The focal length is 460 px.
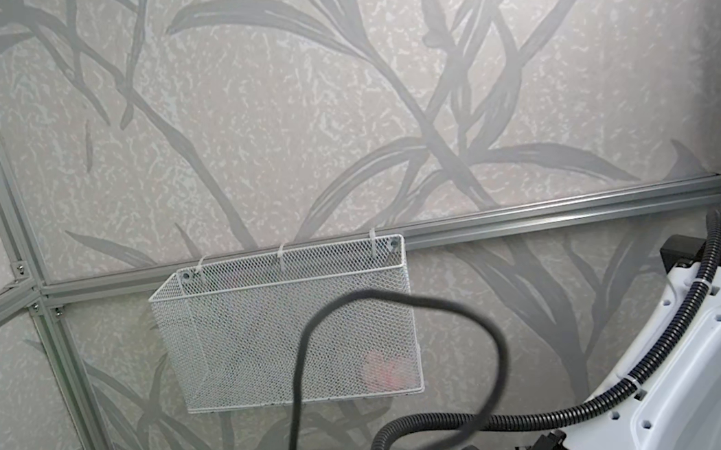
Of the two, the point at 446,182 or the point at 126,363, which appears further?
the point at 126,363

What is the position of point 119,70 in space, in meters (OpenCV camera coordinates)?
(-0.343, -0.205, 0.630)

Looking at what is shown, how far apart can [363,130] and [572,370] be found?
1.480 feet

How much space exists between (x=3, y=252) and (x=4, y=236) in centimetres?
2.4

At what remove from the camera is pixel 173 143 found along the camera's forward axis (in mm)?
655

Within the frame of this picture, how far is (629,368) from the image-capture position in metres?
0.353

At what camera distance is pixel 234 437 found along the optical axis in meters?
0.790

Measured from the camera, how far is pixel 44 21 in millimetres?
617

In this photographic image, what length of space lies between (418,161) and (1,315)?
63.4 cm

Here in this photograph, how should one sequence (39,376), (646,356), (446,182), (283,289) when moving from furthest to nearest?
(39,376) → (446,182) → (283,289) → (646,356)

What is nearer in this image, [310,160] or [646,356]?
[646,356]

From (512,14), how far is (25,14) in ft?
2.157

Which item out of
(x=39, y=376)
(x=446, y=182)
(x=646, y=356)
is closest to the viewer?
(x=646, y=356)

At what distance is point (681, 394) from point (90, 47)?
0.745 meters

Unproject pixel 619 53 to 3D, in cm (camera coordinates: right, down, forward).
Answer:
(30.9, -19.3, 59.5)

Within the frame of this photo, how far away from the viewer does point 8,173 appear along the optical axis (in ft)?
2.212

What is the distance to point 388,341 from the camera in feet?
2.006

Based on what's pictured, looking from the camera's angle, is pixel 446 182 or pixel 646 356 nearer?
pixel 646 356

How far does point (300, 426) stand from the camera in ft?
2.542

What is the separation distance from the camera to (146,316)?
73.5cm

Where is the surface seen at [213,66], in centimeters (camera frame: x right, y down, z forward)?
(-20.4, -20.4, 62.3)

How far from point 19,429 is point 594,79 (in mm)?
941

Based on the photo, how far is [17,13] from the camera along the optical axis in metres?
0.615
